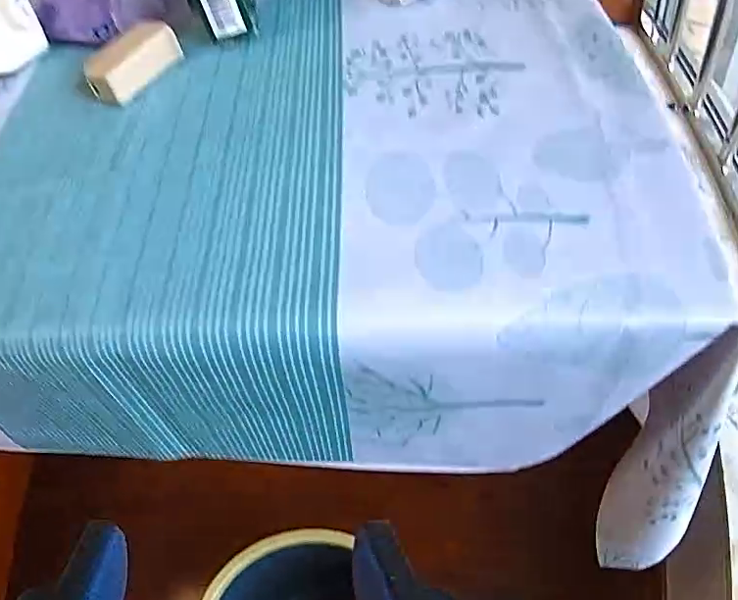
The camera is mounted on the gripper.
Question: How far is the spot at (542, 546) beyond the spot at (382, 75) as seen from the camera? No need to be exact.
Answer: Around 46 centimeters

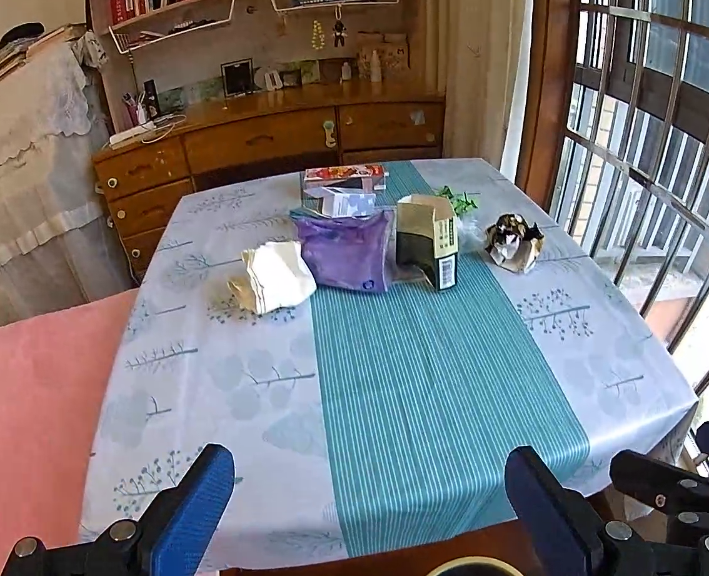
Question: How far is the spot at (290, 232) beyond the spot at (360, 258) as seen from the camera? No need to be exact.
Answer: Around 14 centimeters

